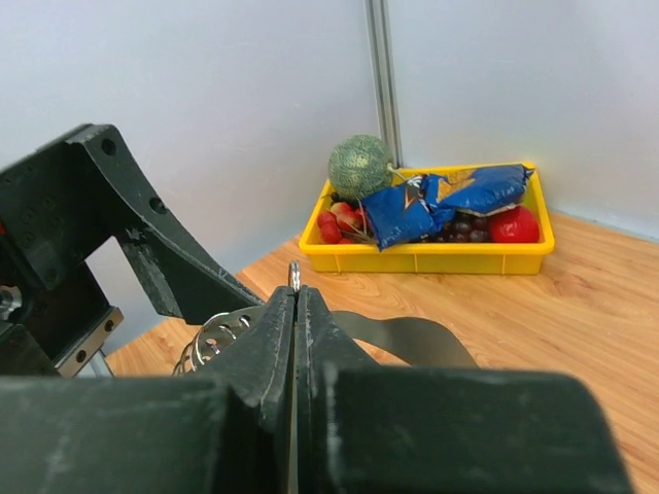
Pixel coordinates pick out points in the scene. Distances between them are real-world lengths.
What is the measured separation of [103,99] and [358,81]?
50.1cm

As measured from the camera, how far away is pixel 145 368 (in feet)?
2.112

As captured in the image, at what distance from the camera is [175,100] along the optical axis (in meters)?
0.664

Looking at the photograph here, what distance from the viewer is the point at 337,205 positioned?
0.785 m

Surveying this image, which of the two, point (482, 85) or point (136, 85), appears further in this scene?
point (482, 85)

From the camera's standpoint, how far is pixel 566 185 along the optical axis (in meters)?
0.764

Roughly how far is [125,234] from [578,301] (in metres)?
0.603

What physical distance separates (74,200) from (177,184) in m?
0.560

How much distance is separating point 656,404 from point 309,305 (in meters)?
0.524

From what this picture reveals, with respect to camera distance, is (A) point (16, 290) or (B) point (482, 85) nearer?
(A) point (16, 290)

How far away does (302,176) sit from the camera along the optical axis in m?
0.887

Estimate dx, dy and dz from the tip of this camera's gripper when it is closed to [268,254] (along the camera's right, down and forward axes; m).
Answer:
(-0.098, -0.003, 0.673)

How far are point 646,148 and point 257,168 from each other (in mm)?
598

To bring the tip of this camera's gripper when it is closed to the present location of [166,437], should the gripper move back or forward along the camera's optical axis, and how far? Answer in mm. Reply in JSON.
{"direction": "back", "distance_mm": 118}

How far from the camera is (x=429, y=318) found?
2.078 feet

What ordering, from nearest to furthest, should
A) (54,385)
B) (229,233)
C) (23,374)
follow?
(54,385), (23,374), (229,233)

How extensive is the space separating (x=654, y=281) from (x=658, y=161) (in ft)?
0.556

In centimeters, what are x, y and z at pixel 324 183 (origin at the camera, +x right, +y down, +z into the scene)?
(-1.2, -13.3, 93.3)

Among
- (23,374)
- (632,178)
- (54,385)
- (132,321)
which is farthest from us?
(132,321)

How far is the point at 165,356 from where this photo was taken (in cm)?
65.8

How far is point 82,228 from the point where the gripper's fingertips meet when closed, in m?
0.100

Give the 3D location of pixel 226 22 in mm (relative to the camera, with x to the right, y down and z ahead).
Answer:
(-162, -352, 675)

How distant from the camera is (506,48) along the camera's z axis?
0.724 metres

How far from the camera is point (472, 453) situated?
0.103ft

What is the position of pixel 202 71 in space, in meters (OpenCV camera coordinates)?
(-0.200, -0.276, 0.677)

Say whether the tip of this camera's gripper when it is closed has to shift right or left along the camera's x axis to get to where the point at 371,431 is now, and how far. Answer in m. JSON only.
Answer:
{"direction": "right", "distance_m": 0.021}

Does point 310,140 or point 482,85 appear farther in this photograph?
point 310,140
